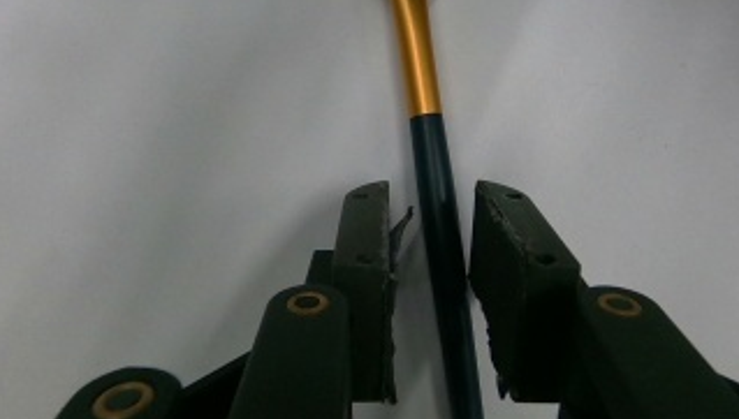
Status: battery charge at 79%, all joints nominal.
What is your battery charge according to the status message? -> My battery charge is 79%.
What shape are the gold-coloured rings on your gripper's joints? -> They are round rings, which look oval from this angle.
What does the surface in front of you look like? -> It is a plain, pale white or light grey surface with soft shadows on it.
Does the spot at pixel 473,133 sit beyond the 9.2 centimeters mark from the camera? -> Yes.
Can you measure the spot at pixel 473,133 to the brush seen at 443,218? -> ~2.6 centimeters.
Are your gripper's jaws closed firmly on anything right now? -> No, the jaws are open on either side of a dark and gold rod, without clamping it.
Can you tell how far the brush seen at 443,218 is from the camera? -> ~10.0 centimeters.
